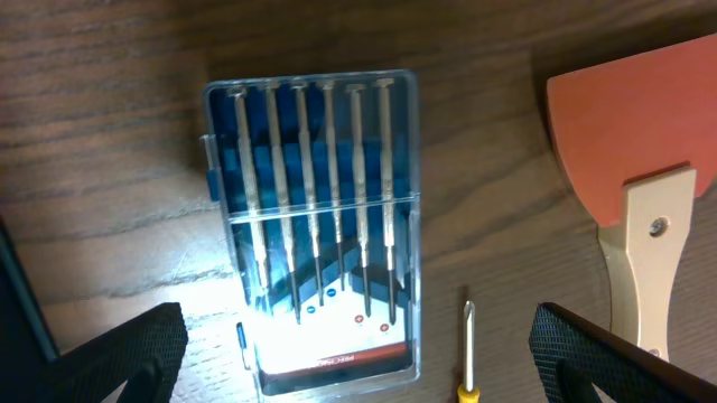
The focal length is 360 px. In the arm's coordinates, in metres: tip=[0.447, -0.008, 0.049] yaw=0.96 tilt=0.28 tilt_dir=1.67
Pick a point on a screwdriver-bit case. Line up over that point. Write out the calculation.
Screwdriver-bit case: pixel (312, 224)
Going straight down, the gripper lands at: (327, 255)
Offset right in the picture ≈ -0.006 m
Offset up in the picture ≈ 0.014 m
Picture right, in the arm's axes = (cos(yaw), sin(yaw)) = (cos(0.96), sin(0.96)) = (0.574, 0.819)
Picture up, in the arm's axes = (-sin(yaw), cos(yaw)) = (-0.819, 0.574)
Move = offset right · picture right + offset up · picture up = -0.006 · (0.574, 0.819) + 0.014 · (-0.819, 0.574) = (-0.015, 0.003) m
Goal = tip + move = (0.447, -0.008) + (-0.015, 0.003) = (0.432, -0.005) m
Distance to move = √((-0.015)² + 0.003²) = 0.015 m
Already lined up (within 0.02 m)? 0.015 < 0.02, so yes
